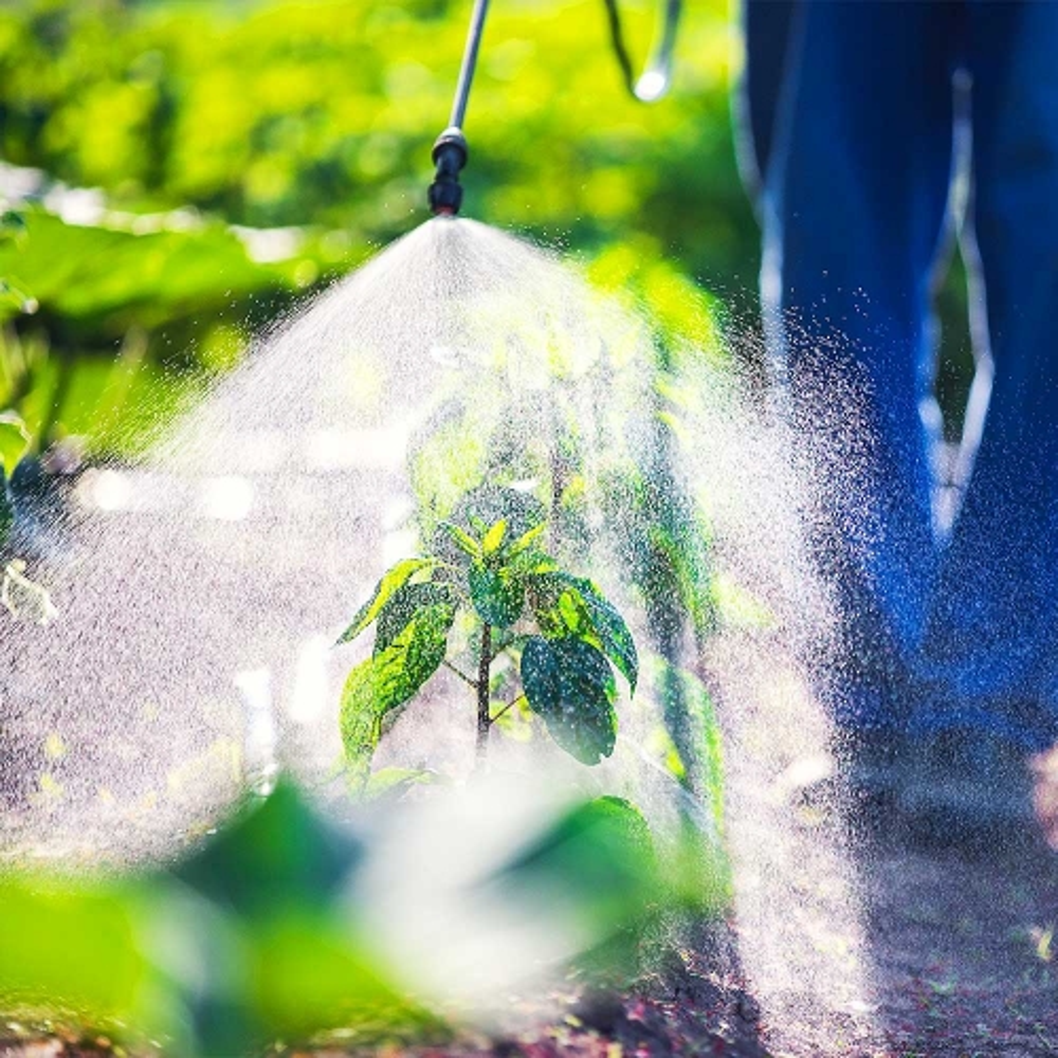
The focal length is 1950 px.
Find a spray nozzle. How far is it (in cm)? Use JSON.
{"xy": [447, 172], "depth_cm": 137.0}
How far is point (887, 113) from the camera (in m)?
1.86
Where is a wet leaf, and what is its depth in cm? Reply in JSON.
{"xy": [572, 695], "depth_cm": 114.8}
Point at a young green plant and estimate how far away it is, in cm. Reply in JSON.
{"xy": [491, 625], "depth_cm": 120.3}
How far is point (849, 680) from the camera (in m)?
1.55
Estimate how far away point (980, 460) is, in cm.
164.7
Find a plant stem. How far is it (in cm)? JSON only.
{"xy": [483, 690], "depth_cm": 121.6}
